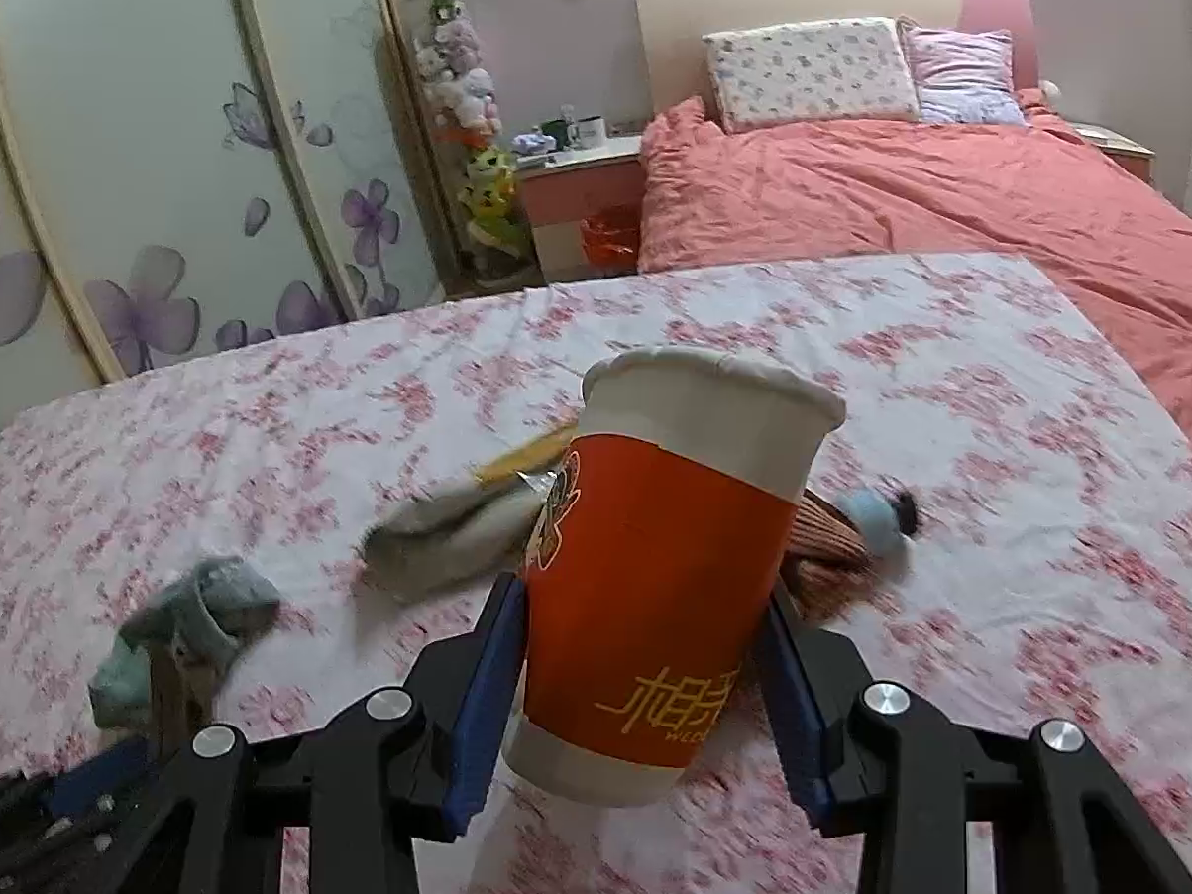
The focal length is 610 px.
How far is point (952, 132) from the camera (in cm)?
150.1
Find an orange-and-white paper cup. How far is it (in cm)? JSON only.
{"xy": [654, 551], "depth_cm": 9.5}
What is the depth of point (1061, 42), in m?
1.58
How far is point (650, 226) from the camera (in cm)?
128.1
